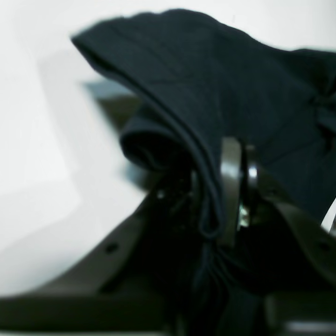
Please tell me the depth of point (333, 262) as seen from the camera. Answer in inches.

2.1

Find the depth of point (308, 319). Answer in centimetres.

3.5

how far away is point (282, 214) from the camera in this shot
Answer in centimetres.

7.3

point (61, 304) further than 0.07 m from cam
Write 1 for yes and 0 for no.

0

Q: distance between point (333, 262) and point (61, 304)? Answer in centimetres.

5.7

